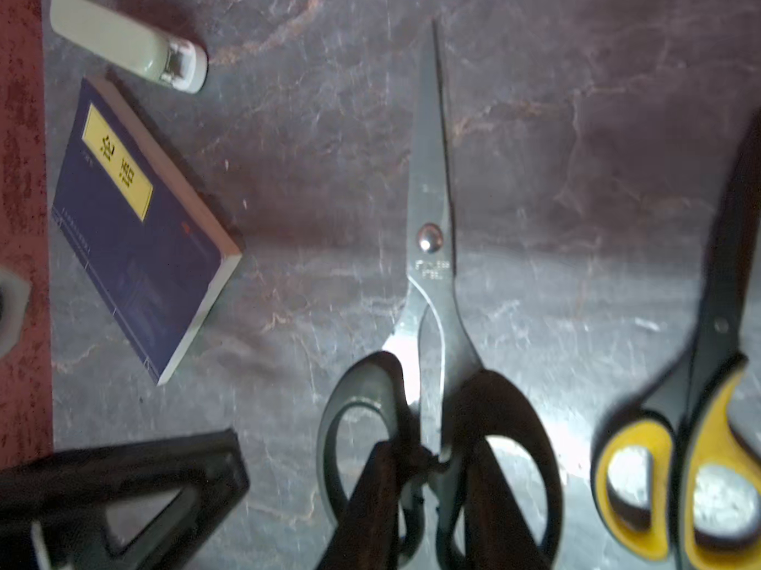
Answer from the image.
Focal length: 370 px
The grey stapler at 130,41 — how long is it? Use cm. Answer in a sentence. Measured along its longest side, the grey stapler at 130,41 is about 10.6 cm.
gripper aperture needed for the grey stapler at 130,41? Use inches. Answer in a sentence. From the image, the width of the grey stapler at 130,41 is estimated at 1.1 in.
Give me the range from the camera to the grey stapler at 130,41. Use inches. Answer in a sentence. The depth of the grey stapler at 130,41 is 8.7 in.
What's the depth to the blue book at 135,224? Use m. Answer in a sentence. The z-distance from the camera to the blue book at 135,224 is 0.274 m.
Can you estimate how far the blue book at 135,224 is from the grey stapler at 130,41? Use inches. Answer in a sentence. distance from the grey stapler at 130,41 to the blue book at 135,224 is roughly 4.6 in
